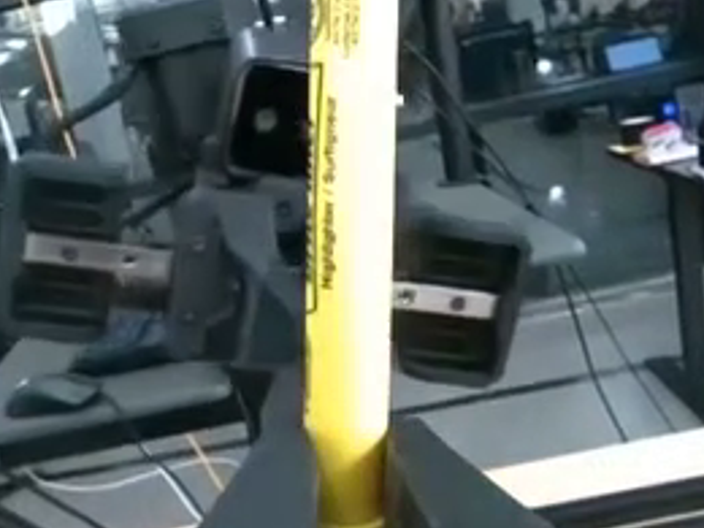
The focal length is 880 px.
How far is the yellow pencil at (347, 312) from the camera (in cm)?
10.1
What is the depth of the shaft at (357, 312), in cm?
10.2
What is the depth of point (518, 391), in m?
2.940
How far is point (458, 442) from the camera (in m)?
2.666
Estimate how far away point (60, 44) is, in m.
3.492
